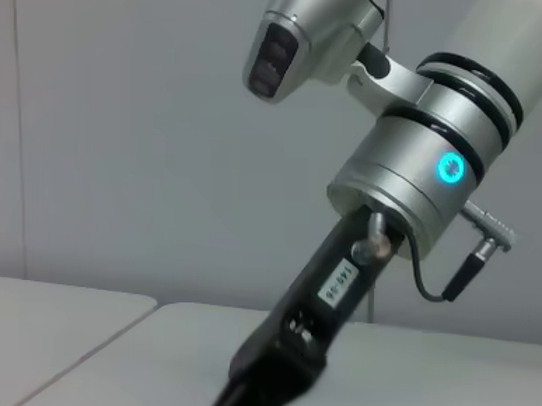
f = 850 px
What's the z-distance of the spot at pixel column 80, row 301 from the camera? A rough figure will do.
That's 83 centimetres.
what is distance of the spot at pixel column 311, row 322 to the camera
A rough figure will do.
40 centimetres.
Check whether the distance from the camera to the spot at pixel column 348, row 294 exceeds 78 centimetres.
No
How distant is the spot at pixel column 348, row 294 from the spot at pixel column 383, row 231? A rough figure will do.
Around 4 centimetres.
